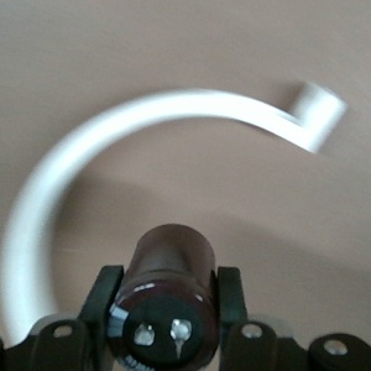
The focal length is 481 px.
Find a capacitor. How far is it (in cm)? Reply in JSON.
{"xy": [166, 306], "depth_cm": 12.6}
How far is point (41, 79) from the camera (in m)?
0.214
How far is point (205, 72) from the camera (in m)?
0.216
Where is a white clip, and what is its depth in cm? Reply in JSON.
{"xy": [40, 188], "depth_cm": 20.3}
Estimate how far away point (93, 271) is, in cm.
22.6
